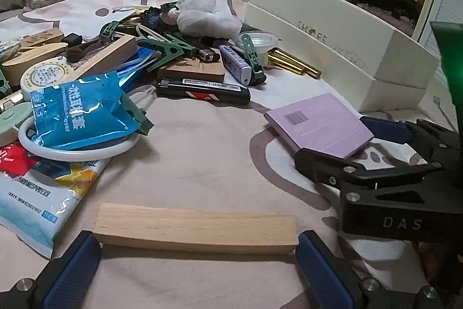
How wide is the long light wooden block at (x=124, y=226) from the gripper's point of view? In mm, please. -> 18
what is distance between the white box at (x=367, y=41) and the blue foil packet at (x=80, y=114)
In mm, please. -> 300
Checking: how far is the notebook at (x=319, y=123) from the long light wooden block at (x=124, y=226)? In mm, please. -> 168
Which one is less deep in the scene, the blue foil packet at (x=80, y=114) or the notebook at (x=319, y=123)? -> blue foil packet
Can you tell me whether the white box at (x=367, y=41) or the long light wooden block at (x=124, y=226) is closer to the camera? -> long light wooden block
